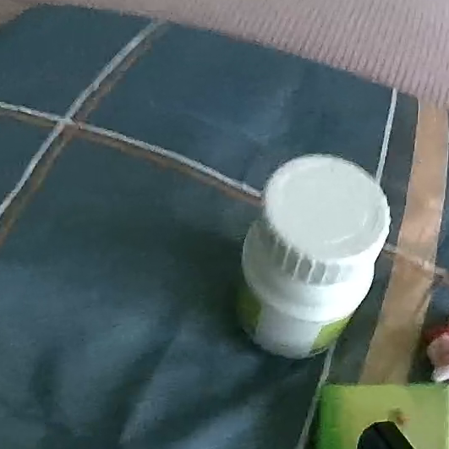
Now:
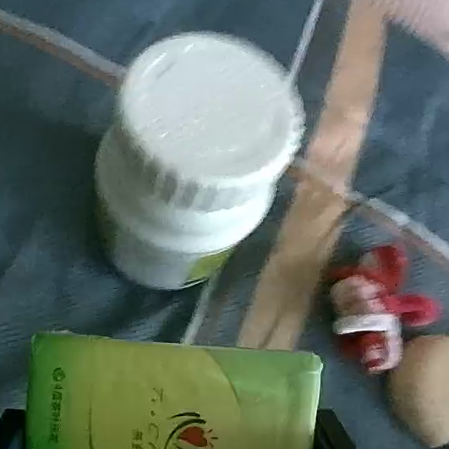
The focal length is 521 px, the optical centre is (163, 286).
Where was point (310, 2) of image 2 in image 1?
[386, 109]
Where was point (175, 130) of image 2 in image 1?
[304, 228]
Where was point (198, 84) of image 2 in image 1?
[315, 194]
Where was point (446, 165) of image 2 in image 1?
out of view
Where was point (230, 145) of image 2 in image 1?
[342, 236]
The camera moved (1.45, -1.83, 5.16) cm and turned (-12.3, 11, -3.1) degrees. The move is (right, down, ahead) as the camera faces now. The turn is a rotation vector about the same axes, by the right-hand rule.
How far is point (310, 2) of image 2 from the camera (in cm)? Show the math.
Match in image 1: (386, 109)
Lens distortion: too large to triangulate
Depth ≈ 26.5 cm
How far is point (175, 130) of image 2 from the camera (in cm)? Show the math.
Match in image 1: (304, 228)
Lens distortion: too large to triangulate
Depth ≈ 12.4 cm
